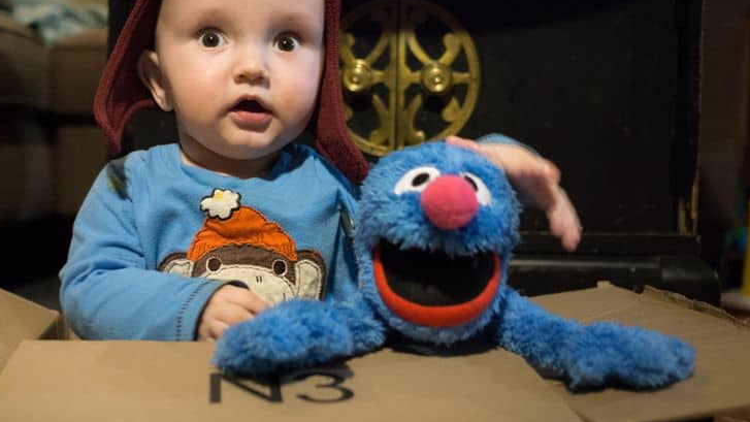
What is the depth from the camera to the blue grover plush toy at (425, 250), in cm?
51.5
